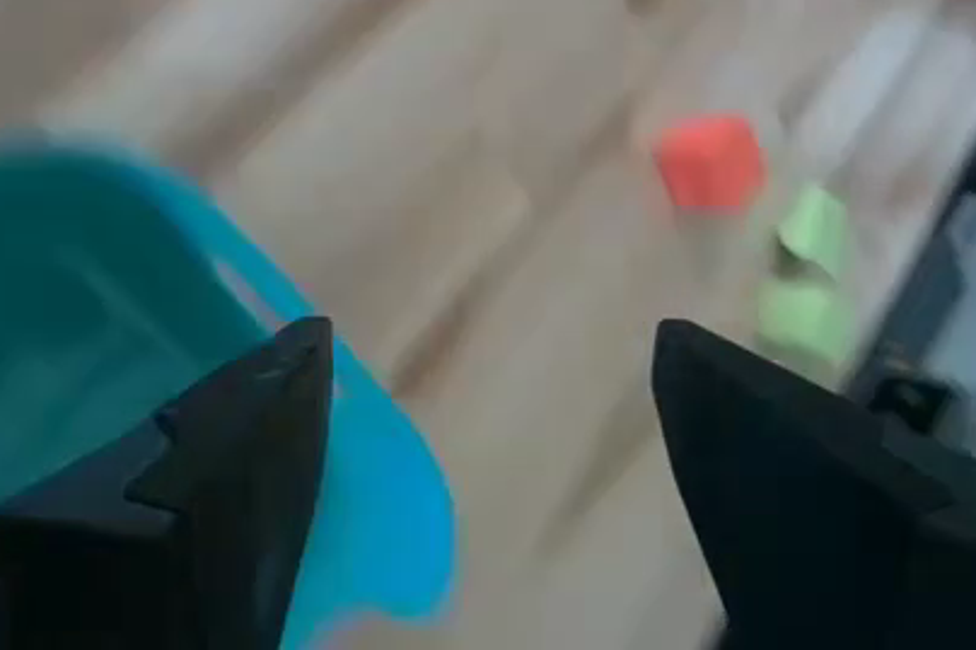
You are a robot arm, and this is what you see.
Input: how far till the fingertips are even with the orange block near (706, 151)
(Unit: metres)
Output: About 0.215 m
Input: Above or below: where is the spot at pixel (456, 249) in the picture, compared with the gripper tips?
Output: Above
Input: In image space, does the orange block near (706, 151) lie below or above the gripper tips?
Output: Above
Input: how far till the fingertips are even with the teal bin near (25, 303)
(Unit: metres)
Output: About 0.088 m
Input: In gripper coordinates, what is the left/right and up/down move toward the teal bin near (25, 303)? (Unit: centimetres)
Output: 11.8 cm to the left; 3.4 cm down
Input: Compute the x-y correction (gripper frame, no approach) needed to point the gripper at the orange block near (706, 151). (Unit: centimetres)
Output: 10.0 cm to the right; 2.6 cm down
